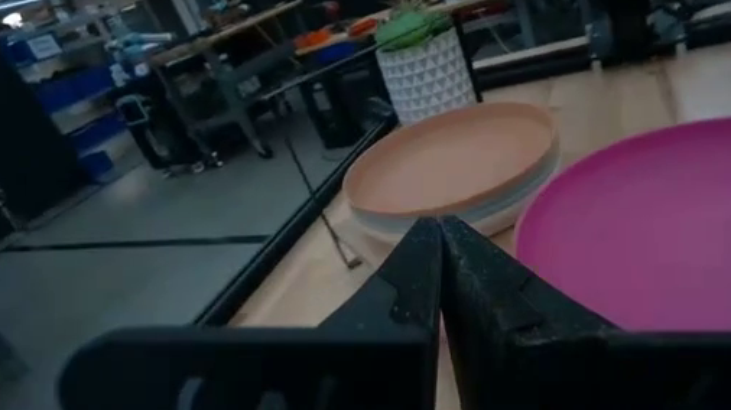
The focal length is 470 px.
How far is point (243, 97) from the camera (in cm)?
358.0
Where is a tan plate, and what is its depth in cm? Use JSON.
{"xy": [447, 162], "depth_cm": 43.2}
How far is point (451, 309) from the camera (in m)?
0.09
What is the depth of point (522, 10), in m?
3.03
